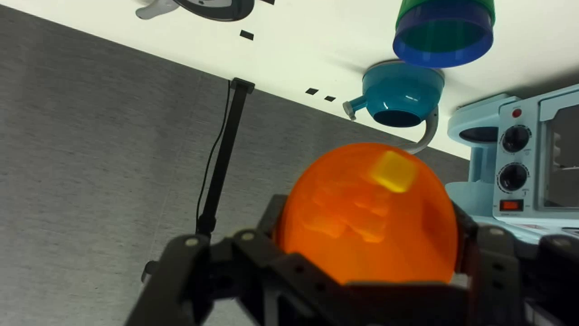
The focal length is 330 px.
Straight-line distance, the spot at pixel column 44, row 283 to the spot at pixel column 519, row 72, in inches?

44.0 in

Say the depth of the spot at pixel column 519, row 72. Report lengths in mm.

448 mm

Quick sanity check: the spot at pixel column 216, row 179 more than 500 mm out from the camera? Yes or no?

yes

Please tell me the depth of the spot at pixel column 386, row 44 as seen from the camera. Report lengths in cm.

45.4 cm

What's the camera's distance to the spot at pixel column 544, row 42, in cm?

38.9 cm

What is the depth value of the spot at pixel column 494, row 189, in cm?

45.7 cm

